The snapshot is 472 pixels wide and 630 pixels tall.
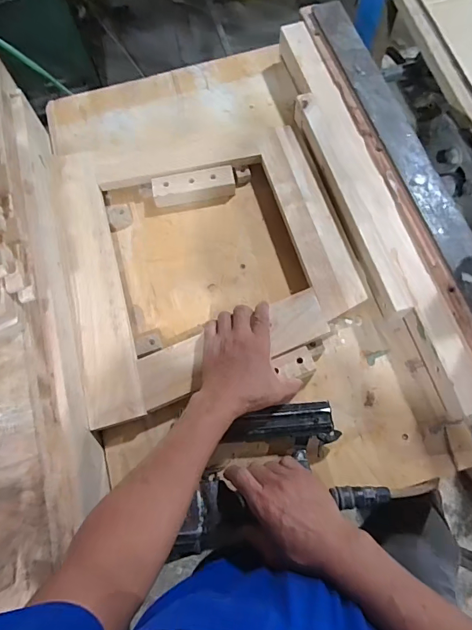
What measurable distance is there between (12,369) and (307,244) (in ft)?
1.42

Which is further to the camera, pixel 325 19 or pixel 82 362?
pixel 325 19

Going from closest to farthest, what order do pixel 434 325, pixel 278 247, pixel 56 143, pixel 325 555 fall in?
pixel 325 555, pixel 434 325, pixel 278 247, pixel 56 143

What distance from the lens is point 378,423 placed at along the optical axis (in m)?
0.56

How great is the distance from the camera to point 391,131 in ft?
2.10

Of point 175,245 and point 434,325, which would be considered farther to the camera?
point 175,245

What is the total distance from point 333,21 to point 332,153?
0.891 ft

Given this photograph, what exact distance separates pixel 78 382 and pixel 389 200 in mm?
522

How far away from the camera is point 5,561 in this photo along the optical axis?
1.247 feet

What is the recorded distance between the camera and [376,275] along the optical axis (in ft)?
1.90

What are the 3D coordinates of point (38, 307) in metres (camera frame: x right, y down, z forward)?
(-0.257, -0.010, 0.527)

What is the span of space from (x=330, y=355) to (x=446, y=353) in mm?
153

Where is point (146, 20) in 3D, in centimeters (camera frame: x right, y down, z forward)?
(-44.9, -148.2, 206.4)

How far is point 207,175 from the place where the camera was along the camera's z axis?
68.2 centimetres

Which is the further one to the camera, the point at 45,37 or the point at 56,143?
the point at 45,37

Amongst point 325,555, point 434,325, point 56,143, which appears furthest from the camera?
point 56,143

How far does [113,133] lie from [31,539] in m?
0.66

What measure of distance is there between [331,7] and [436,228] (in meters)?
0.47

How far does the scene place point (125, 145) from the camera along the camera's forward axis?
735mm

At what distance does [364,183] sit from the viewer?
0.62 meters

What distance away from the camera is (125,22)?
2045 mm

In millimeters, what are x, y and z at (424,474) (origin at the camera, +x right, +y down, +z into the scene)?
(250, 212, 524)

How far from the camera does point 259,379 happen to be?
1.619 ft
